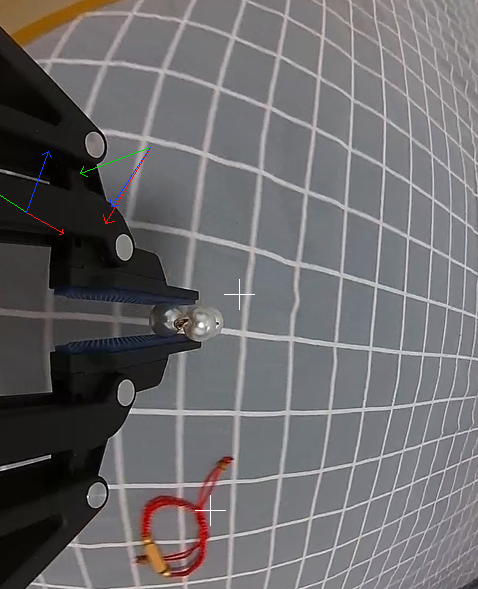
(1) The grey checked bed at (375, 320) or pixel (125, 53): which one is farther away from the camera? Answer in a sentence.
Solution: Comparing the grey checked bed at (375, 320) with pixel (125, 53), the object at greater depth is the grey checked bed at (375, 320).
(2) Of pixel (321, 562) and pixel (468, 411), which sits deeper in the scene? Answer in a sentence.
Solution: Comparing pixel (468, 411) and pixel (321, 562), the more distant object is pixel (468, 411).
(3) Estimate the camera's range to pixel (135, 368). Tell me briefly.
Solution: Along the camera's viewing axis, pixel (135, 368) is 9 centimetres out.
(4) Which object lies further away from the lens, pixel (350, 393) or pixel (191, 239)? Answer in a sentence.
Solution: In terms of distance to the camera, between pixel (350, 393) and pixel (191, 239) the larger belongs to pixel (350, 393).
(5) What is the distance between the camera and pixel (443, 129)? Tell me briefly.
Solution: Pixel (443, 129) sits 29 centimetres from the camera.
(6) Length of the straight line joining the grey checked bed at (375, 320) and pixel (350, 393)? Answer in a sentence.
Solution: Pixel (350, 393) lies at a distance from the grey checked bed at (375, 320) of about 6 centimetres.
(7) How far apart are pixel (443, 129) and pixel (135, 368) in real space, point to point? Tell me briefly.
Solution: The Euclidean distance from pixel (443, 129) to pixel (135, 368) measures 39 centimetres.
